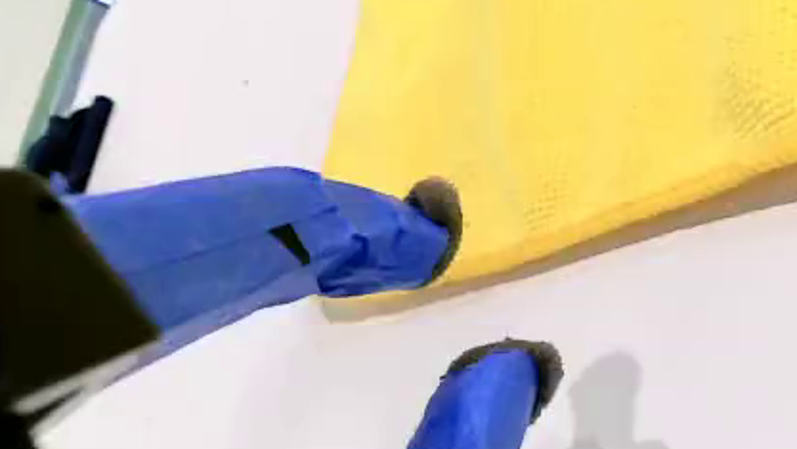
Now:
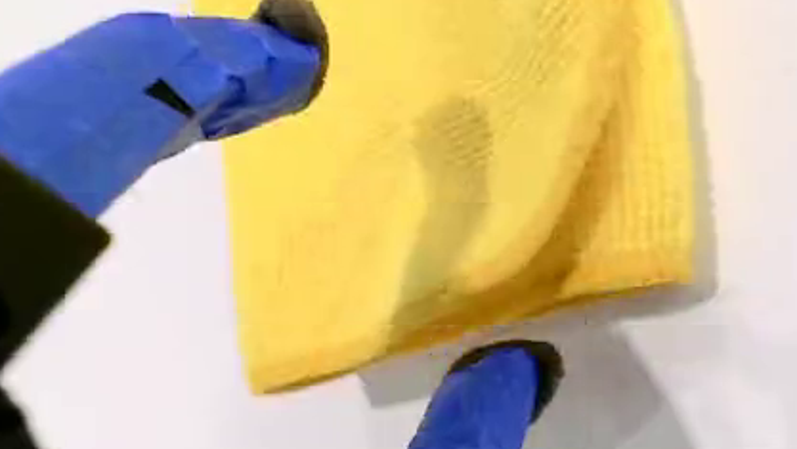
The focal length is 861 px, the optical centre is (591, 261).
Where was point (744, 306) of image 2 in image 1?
[503, 308]
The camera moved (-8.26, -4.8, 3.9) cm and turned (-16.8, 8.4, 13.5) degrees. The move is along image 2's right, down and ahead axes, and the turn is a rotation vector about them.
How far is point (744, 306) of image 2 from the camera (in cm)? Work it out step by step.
Same point in image 1: (503, 308)
Lens distortion: small
With the camera's turn undone = (503, 308) rotated by (16.8, -8.4, -13.5) degrees = (353, 88)
Shift in x = 353 - 744 = -391 px
Pixels from centre = 353 - 591 = -238 px
Depth = (focal length * move right - pixels from centre * move ahead) / shift = (861 * (-8.26) - (-238) * 3.9) / (-391) = (-7111.86 - (-928.2)) / (-391) = -6183.66 / (-391) = 15.8 cm
